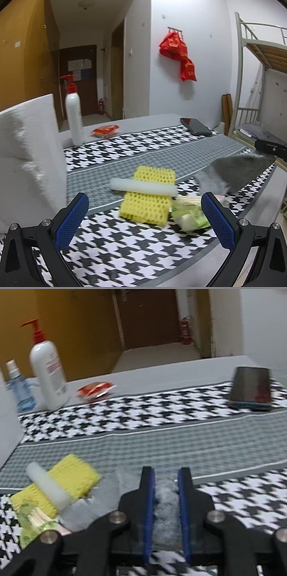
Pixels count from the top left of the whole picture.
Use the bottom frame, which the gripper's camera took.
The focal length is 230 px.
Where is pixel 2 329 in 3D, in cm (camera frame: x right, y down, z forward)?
(-107.0, -72.2, 130.8)

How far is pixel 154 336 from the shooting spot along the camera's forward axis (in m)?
3.681

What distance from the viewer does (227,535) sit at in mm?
67

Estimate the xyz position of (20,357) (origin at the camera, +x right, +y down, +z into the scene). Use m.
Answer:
(-0.925, -0.531, 1.435)

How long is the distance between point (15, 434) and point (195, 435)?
318mm

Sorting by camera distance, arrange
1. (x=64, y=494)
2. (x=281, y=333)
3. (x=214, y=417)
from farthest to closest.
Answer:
1. (x=281, y=333)
2. (x=214, y=417)
3. (x=64, y=494)

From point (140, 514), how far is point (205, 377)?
42.4 cm

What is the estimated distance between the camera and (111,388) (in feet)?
1.533

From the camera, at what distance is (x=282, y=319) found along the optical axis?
1.050 meters

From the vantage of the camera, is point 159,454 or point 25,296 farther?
point 25,296

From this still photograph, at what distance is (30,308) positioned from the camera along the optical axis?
4.006ft

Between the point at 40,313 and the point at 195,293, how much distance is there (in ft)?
6.244

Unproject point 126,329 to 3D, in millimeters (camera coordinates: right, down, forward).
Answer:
(-326, -1775, 3634)

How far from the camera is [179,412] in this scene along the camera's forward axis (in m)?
0.366

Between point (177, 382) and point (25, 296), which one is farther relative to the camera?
point (25, 296)

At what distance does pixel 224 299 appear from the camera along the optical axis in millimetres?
1333

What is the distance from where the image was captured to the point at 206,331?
8.330ft

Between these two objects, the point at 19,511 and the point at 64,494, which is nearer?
the point at 19,511

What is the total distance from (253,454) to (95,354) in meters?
2.393

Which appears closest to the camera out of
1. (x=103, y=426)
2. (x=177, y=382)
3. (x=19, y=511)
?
(x=19, y=511)

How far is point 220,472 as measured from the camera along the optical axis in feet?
0.791

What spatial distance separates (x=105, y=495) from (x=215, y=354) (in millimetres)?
2148

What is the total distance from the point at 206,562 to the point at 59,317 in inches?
73.97
